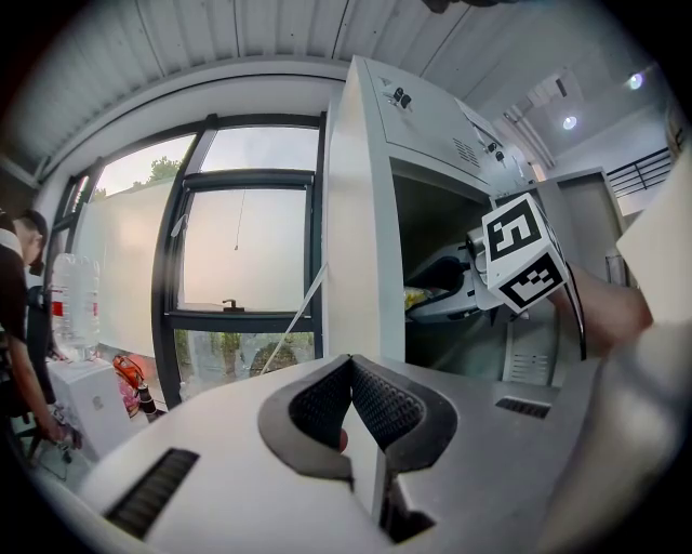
| distance pixel 443,199 to pixel 397,171 (m) | 0.166 |
| distance pixel 369,315 to pixel 349,367 (m) | 0.090 |
| distance pixel 380,133 to pixel 396,414 (m) | 0.309 |
